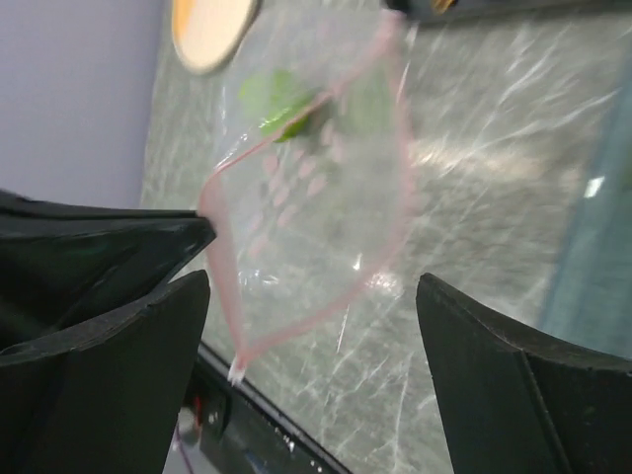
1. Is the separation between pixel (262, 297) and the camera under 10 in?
no
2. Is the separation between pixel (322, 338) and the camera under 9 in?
no
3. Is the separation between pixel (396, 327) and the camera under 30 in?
yes
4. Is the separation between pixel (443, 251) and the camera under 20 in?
yes
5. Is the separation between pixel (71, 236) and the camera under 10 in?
yes
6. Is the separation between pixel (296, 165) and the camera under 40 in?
yes
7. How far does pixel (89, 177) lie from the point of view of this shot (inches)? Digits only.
26.3
